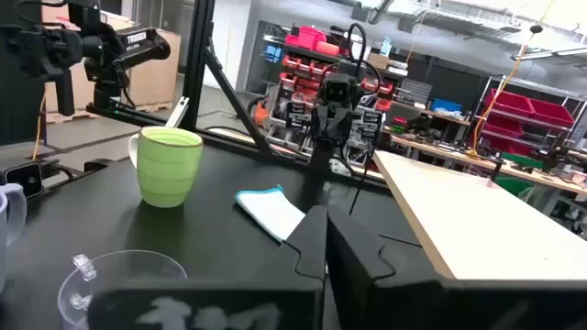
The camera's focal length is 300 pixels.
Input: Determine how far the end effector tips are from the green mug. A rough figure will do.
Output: It's 14 inches.
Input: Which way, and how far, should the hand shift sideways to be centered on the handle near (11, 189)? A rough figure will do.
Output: Around 10 inches left.
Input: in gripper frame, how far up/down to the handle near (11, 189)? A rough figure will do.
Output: Shift 2 inches down.
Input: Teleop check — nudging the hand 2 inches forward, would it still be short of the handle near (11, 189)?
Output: yes
